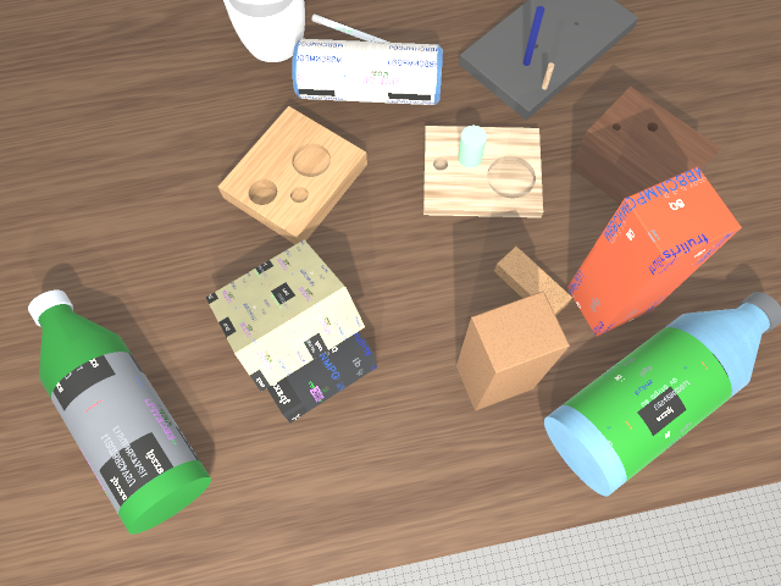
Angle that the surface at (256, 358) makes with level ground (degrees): 57
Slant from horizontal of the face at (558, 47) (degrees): 0
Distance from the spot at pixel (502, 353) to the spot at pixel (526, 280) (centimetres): 14.9
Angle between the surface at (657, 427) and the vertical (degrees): 61
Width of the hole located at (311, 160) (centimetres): 3.4
